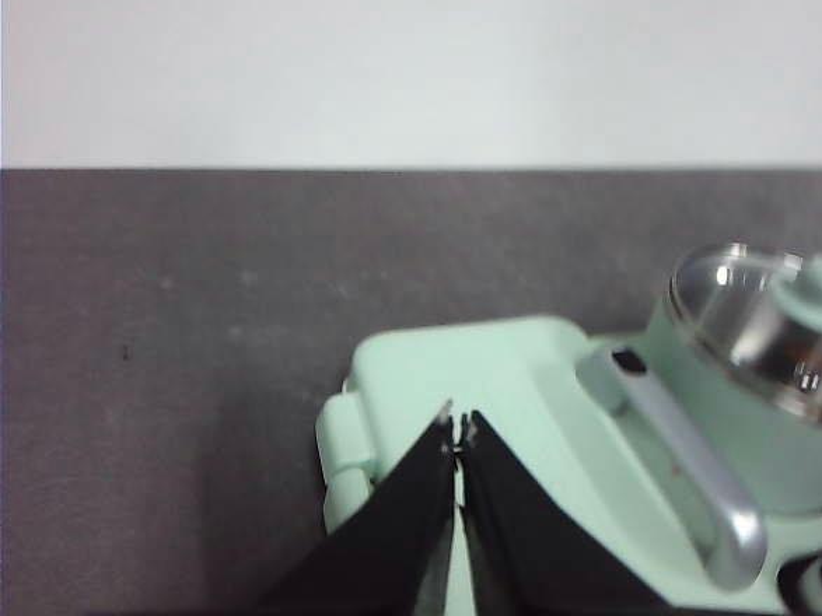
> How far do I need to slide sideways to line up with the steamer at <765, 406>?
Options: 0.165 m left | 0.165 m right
0.165 m right
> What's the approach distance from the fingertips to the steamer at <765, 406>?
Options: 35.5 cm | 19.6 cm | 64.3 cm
19.6 cm
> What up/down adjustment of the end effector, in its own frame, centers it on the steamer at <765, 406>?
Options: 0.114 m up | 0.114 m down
0.114 m down
